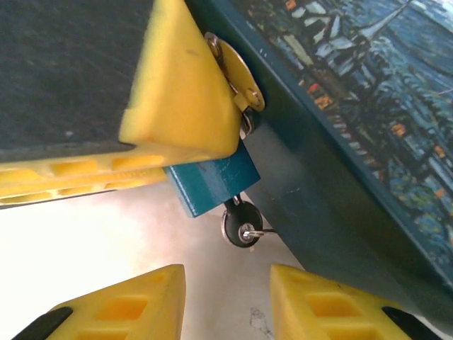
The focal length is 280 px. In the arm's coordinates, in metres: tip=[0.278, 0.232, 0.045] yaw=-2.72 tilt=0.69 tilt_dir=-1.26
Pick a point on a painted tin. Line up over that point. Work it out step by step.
Painted tin: at (368, 106)
Spot straight below the gripper: (220, 267)
Error right in the picture ≈ 0.029 m
Error up in the picture ≈ 0.044 m
Picture right, in the arm's axes = (cos(yaw), sin(yaw)) = (cos(-2.72), sin(-2.72)) = (-0.912, -0.409)
Picture up, in the arm's axes = (-sin(yaw), cos(yaw)) = (0.409, -0.912)
Move = error right * picture right + error up * picture up = 0.029 * (-0.912, -0.409) + 0.044 * (0.409, -0.912) = (-0.008, -0.052) m
New position = tip + move = (0.278, 0.232) + (-0.008, -0.052) = (0.270, 0.180) m
Length of the move = sqrt((-0.008)^2 + (-0.052)^2) = 0.053 m
Lined up before the move (within 0.02 m)? 0.053 >= 0.02, so no
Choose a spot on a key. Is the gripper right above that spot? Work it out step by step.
Key: at (241, 225)
Spot straight below the gripper: (220, 267)
Error right in the picture ≈ 0.004 m
Error up in the picture ≈ 0.017 m
Picture right, in the arm's axes = (cos(yaw), sin(yaw)) = (cos(-2.72), sin(-2.72)) = (-0.912, -0.409)
Picture up, in the arm's axes = (-sin(yaw), cos(yaw)) = (0.409, -0.912)
Move = error right * picture right + error up * picture up = 0.004 * (-0.912, -0.409) + 0.017 * (0.409, -0.912) = (0.003, -0.017) m
New position = tip + move = (0.278, 0.232) + (0.003, -0.017) = (0.281, 0.215) m
Length of the move = sqrt(0.003^2 + (-0.017)^2) = 0.017 m
Lined up (within 0.02 m)? 0.017 < 0.02, so yes
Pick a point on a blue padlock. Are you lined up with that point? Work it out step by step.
Blue padlock: at (213, 185)
Spot straight below the gripper: (220, 267)
Error right in the picture ≈ -0.006 m
Error up in the picture ≈ 0.028 m
Picture right, in the arm's axes = (cos(yaw), sin(yaw)) = (cos(-2.72), sin(-2.72)) = (-0.912, -0.409)
Picture up, in the arm's axes = (-sin(yaw), cos(yaw)) = (0.409, -0.912)
Move = error right * picture right + error up * picture up = -0.006 * (-0.912, -0.409) + 0.028 * (0.409, -0.912) = (0.017, -0.023) m
New position = tip + move = (0.278, 0.232) + (0.017, -0.023) = (0.295, 0.209) m
Length of the move = sqrt(0.017^2 + (-0.023)^2) = 0.029 m
Lined up (within 0.02 m)? 0.029 >= 0.02, so no
